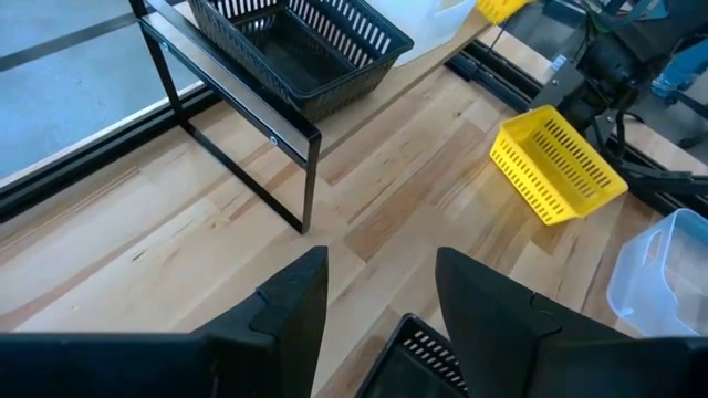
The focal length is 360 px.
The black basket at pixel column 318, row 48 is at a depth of 32 cm.
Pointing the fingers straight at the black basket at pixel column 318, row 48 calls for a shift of 5 cm to the left and 8 cm up.
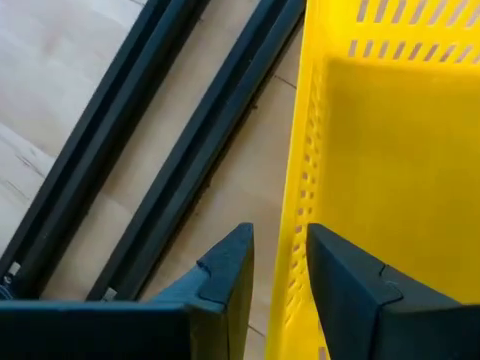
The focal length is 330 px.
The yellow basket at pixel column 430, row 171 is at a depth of 16 cm.
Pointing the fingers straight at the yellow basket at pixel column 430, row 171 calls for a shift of 8 cm to the right and 1 cm up.
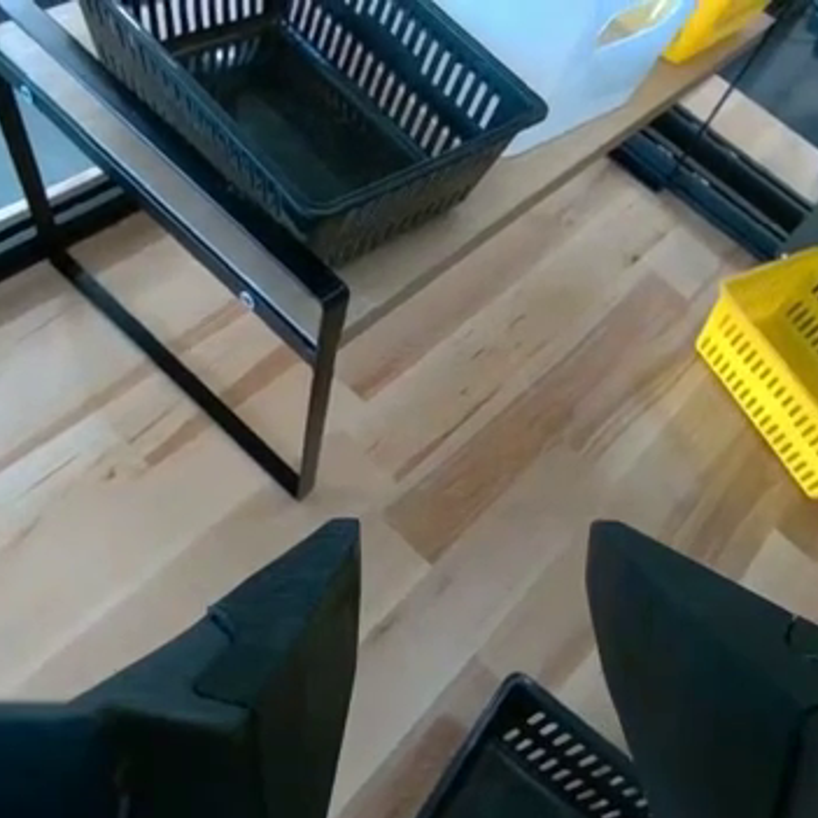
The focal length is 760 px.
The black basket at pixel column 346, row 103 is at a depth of 32 cm.
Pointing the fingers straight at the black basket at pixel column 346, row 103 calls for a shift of 4 cm to the left and 8 cm up.
